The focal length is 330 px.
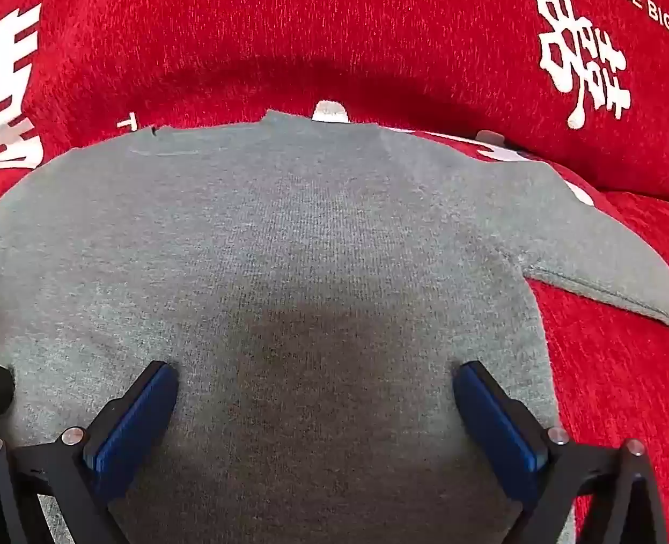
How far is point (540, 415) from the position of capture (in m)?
0.097

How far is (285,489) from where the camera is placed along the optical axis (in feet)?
0.273

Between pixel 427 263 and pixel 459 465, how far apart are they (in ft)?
0.300

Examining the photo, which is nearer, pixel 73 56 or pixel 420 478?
pixel 420 478

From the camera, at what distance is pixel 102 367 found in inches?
4.02

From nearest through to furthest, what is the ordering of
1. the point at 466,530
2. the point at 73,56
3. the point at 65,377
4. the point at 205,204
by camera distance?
the point at 466,530 → the point at 65,377 → the point at 205,204 → the point at 73,56

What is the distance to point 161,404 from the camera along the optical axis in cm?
9.0

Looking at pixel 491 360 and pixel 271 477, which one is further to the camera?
pixel 491 360

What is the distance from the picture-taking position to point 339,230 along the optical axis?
16.7cm

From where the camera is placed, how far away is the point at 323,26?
0.244 meters

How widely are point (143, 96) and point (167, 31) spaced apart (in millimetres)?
88

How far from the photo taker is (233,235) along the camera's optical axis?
0.161m

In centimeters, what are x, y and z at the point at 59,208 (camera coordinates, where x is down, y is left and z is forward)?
(-4.7, 20.3, 18.0)

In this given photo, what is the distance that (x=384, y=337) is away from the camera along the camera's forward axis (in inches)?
4.81

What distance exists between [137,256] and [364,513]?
0.494ft

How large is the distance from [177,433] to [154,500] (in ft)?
0.085

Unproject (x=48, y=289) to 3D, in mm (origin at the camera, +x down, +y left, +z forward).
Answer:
(9, 148, 124)

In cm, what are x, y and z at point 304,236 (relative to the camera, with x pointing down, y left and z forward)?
(-1.8, 1.4, 16.2)

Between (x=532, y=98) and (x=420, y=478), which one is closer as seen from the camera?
(x=420, y=478)

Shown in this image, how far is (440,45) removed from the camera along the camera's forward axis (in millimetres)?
250

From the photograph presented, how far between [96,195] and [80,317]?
126mm

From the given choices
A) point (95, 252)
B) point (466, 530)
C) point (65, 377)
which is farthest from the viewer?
point (95, 252)

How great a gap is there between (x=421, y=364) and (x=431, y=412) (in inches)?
0.74
